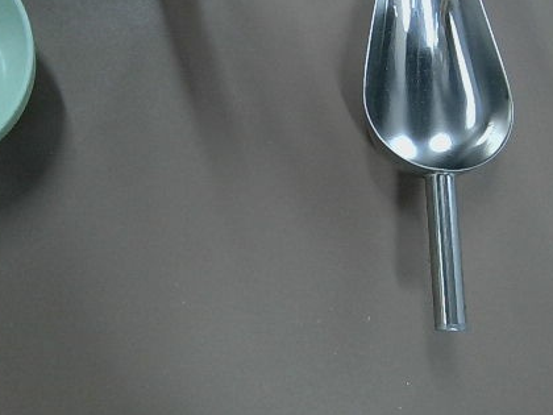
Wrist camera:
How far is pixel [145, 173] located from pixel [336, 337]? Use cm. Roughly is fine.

Around 16 cm.

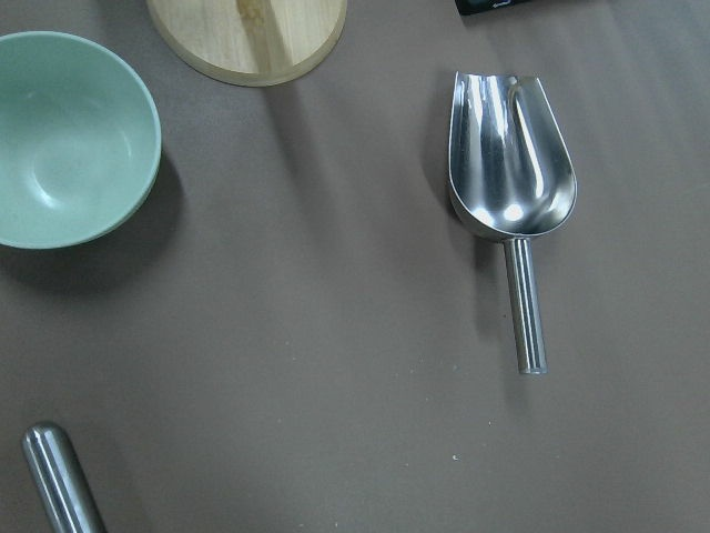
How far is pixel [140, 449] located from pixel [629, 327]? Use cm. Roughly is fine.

Around 38 cm.

